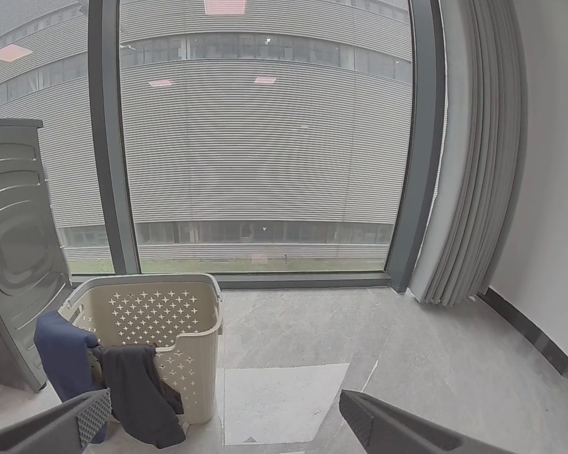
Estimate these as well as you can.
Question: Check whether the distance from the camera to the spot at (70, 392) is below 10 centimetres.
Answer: no

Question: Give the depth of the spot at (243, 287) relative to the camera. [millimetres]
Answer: Relative to the camera, the spot at (243, 287) sits at a depth of 1211 millimetres.

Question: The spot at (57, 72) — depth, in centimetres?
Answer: From where the picture was taken, the spot at (57, 72) is about 73.9 centimetres away.

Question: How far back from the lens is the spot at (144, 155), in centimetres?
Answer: From the viewpoint of this photo, the spot at (144, 155) is 99.4 centimetres away.

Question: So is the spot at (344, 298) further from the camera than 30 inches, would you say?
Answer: yes

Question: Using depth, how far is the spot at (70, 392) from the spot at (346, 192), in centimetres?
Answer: The straight-line distance between the spot at (70, 392) and the spot at (346, 192) is 134.0 centimetres.

